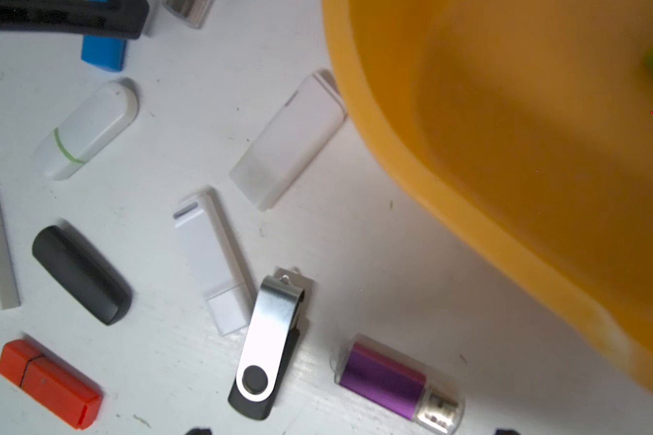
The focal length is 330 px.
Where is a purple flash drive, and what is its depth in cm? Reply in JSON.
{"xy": [373, 375], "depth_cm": 12.8}
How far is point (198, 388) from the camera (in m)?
0.149
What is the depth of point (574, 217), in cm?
11.5
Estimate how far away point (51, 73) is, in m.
0.148
